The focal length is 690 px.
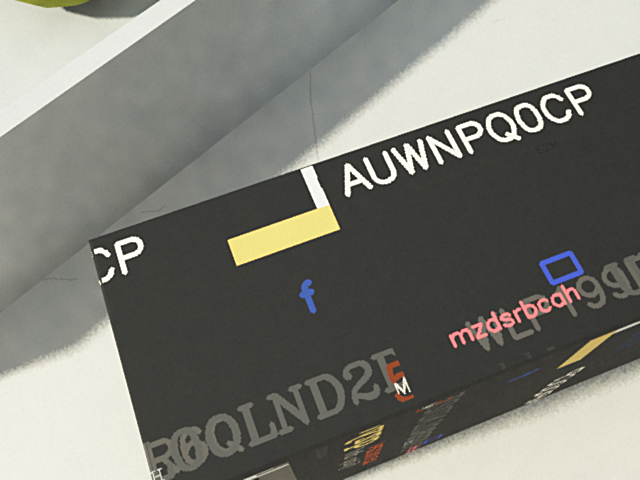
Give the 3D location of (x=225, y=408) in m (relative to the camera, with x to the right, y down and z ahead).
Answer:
(-0.020, 0.035, 0.144)

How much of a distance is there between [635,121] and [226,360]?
117 mm

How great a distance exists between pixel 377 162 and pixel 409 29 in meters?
0.157

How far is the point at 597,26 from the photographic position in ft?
0.995

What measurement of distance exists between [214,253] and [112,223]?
12.1 centimetres

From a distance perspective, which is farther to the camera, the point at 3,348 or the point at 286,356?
the point at 3,348

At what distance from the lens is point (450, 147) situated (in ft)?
0.558

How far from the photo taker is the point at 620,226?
0.160 metres

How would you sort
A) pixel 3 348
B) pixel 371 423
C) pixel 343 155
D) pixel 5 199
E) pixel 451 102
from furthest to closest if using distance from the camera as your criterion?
1. pixel 451 102
2. pixel 3 348
3. pixel 5 199
4. pixel 343 155
5. pixel 371 423

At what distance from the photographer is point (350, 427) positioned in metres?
0.142

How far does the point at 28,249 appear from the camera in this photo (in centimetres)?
23.9

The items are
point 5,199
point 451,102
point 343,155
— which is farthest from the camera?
point 451,102

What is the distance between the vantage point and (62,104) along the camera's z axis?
0.668 feet

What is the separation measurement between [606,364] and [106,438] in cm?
16.5

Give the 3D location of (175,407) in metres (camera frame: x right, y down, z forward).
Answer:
(-0.030, 0.035, 0.144)

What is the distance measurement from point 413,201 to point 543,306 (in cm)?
3.8

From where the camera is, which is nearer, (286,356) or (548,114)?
(286,356)

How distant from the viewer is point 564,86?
0.177m

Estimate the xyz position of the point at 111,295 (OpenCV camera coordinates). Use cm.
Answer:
(-4.7, 1.3, 15.5)

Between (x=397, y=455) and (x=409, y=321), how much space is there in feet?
0.286

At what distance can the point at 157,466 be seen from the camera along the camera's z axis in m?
0.139

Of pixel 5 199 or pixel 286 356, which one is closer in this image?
pixel 286 356

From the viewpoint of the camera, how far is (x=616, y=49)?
29.8 cm
